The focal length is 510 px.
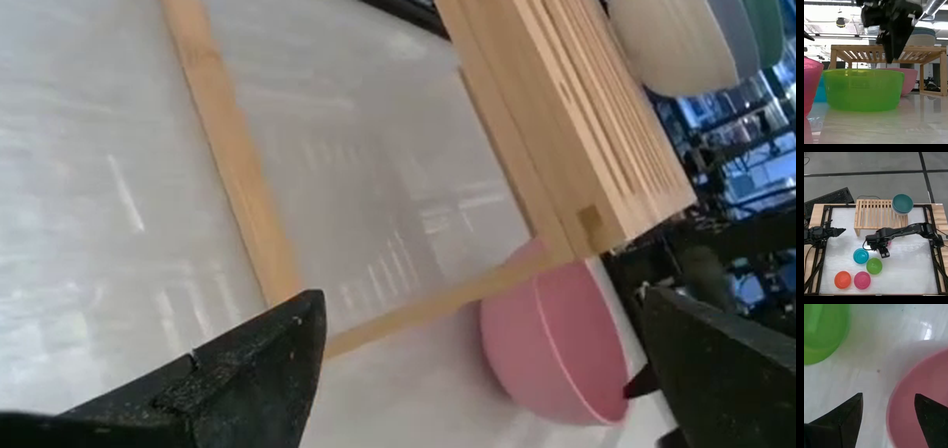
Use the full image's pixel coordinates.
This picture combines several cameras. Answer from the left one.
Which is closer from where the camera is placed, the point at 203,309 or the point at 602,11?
the point at 203,309

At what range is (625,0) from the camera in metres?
0.426

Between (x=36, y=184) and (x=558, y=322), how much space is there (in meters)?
0.381

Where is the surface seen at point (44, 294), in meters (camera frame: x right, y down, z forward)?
(-0.128, 0.026, 0.193)

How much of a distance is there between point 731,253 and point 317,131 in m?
0.512

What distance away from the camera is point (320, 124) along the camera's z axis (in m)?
0.362

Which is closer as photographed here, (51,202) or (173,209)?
(51,202)

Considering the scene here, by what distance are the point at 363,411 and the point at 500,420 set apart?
0.142 m

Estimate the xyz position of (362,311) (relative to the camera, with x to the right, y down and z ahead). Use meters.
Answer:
(-0.021, 0.054, 0.315)

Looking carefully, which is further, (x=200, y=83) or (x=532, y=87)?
(x=200, y=83)

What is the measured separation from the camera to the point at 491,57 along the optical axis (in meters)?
0.181

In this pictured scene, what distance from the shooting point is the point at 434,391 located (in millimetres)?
333

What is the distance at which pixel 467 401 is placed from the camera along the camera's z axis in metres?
0.355

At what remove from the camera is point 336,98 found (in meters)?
0.389

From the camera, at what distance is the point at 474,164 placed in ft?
1.760

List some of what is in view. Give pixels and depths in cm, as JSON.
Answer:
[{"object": "white bowl", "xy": [683, 23], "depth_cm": 38.7}]

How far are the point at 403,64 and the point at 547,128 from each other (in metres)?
0.357

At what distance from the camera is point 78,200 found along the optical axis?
216 mm
